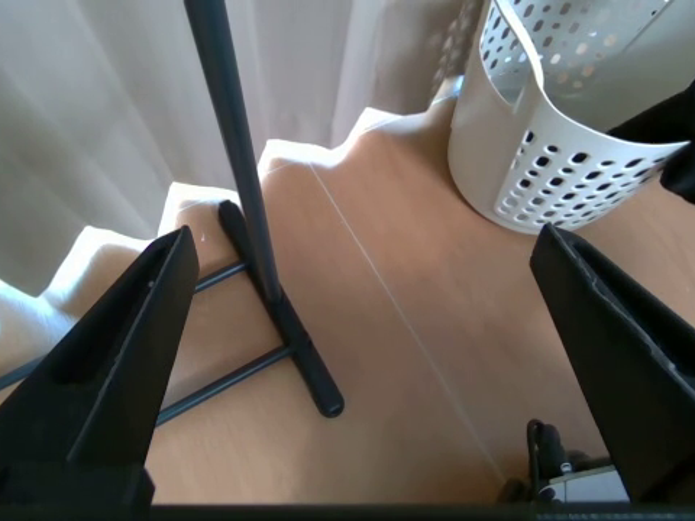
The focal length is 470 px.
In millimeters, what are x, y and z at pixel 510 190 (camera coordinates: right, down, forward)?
(253, -110, 749)

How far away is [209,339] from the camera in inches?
30.16

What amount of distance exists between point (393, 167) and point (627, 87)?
43.8cm

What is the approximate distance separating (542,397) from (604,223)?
361 millimetres

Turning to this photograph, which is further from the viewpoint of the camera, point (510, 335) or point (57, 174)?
point (510, 335)

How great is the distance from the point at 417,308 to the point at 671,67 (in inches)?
22.57

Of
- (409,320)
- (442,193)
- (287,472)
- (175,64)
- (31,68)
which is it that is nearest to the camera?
(31,68)

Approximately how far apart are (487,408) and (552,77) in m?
0.64

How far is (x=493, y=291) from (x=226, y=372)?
46.8cm

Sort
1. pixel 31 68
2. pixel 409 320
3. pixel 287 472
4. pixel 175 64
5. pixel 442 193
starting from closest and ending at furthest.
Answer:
pixel 31 68 → pixel 175 64 → pixel 287 472 → pixel 409 320 → pixel 442 193

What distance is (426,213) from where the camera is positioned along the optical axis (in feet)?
2.90

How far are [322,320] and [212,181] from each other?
302mm

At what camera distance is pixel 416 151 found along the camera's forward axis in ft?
3.08

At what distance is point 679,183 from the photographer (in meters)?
0.61

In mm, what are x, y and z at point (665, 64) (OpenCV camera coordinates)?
(524, -324, 795)

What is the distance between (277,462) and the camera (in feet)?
2.30

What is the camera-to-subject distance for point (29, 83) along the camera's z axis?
453 millimetres

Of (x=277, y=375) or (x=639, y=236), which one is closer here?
(x=277, y=375)

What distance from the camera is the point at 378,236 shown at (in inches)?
33.81

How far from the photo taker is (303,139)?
33.94 inches

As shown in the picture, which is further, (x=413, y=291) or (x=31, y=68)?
(x=413, y=291)

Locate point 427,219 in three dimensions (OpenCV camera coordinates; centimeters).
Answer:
(14.6, -7.6, 88.0)

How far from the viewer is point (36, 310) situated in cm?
76.5
